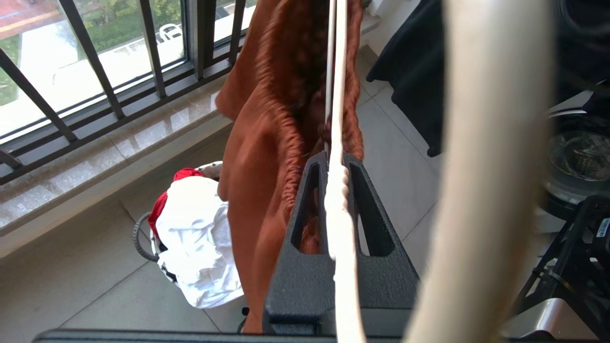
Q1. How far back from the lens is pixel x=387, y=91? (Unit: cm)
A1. It's 166 centimeters away.

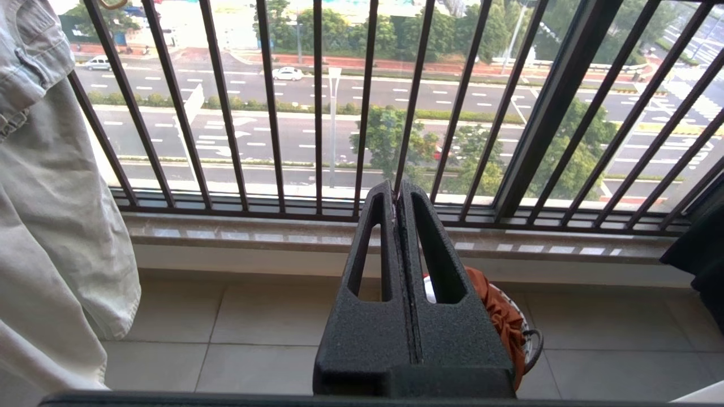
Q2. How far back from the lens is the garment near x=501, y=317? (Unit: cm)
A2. It's 98 centimeters away.

